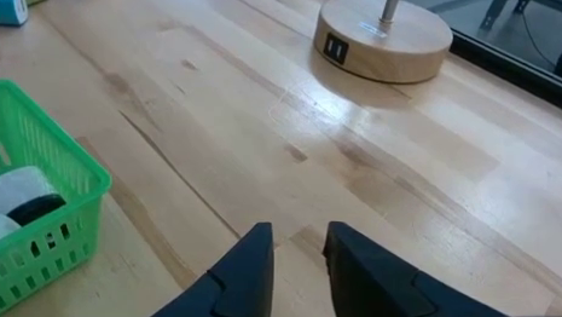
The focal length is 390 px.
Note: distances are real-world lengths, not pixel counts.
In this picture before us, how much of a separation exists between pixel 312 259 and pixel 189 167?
10.5 cm

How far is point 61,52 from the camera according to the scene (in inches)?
13.88

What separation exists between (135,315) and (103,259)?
39 millimetres

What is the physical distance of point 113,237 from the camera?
0.22 meters

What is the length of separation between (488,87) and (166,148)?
13.18 inches

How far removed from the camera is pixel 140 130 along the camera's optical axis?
29.1 centimetres

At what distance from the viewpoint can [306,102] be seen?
1.147ft

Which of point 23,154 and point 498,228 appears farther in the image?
point 498,228

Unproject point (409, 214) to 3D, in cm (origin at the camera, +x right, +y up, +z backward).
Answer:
(8.6, -3.8, -26.8)

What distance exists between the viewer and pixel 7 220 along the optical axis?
176 millimetres

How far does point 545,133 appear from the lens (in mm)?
367

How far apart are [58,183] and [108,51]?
192 mm

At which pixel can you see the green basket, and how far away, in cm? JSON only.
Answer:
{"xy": [67, 185], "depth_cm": 20.7}

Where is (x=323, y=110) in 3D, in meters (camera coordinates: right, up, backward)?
(0.036, 0.041, -0.344)

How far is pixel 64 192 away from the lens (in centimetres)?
21.1

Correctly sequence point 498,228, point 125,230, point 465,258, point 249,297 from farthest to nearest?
point 498,228 > point 465,258 > point 125,230 > point 249,297

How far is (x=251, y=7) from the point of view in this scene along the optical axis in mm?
479

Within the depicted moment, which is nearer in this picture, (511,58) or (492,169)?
(492,169)
